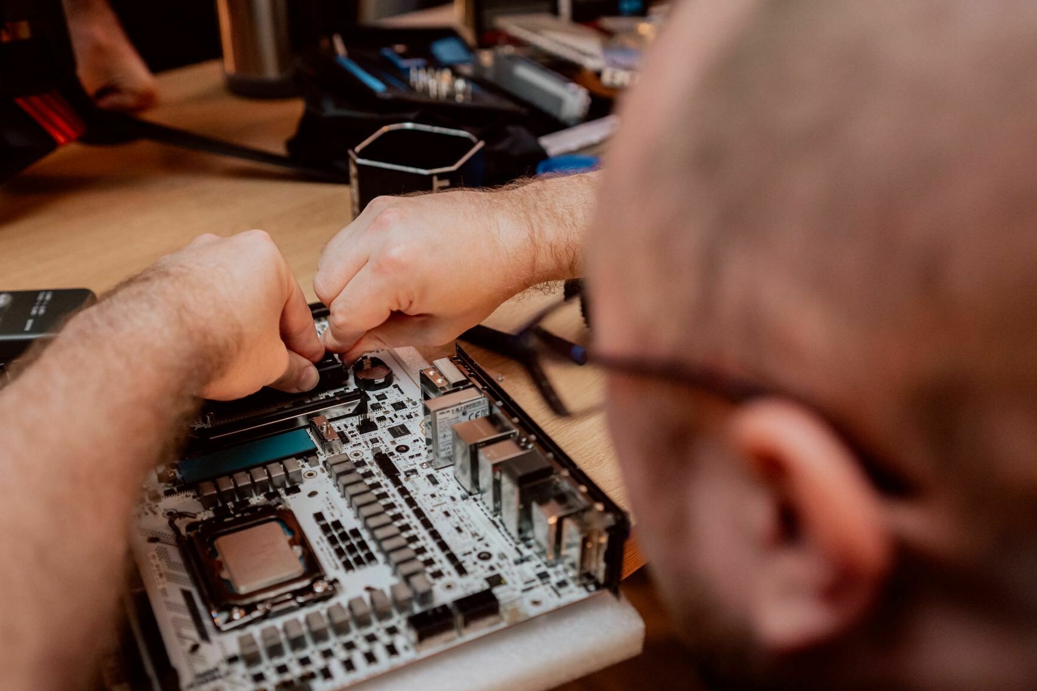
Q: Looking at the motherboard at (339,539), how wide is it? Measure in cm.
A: 23.0 cm
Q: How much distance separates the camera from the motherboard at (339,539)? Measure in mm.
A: 617 mm
